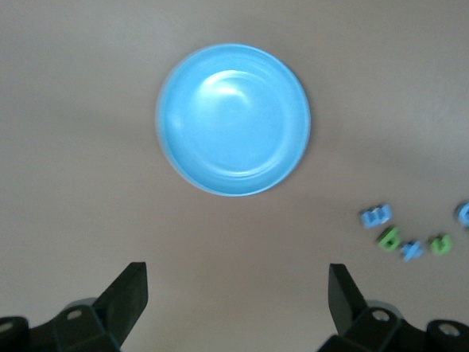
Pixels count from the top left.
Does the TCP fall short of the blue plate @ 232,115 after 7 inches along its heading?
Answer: Yes
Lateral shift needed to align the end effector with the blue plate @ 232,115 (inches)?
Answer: 0.9 inches to the left
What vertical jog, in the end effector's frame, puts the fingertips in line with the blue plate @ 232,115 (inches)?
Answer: 4.2 inches up
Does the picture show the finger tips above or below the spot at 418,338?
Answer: Above
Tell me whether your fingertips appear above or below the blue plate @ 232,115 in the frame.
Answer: Below
